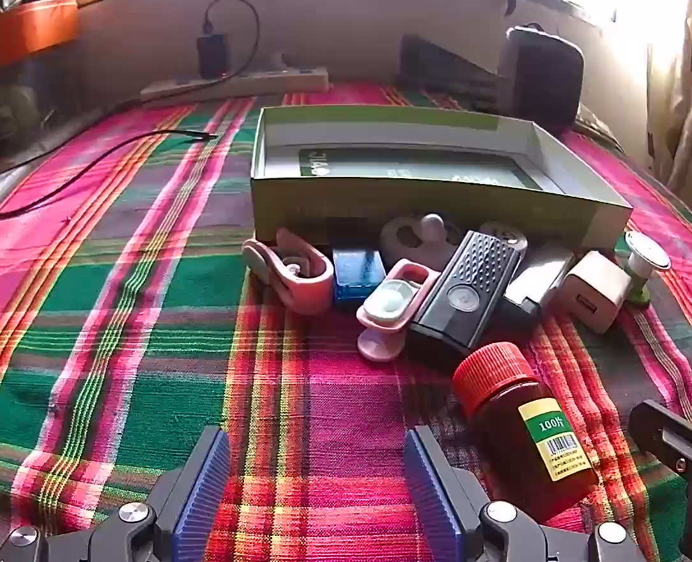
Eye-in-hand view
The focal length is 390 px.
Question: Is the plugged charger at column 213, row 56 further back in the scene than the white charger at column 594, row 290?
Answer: Yes

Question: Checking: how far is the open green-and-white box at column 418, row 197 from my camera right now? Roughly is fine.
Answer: 0.19 m

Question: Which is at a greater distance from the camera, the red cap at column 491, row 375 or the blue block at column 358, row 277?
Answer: The blue block

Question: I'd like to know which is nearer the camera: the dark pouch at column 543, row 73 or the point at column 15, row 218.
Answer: The point at column 15, row 218

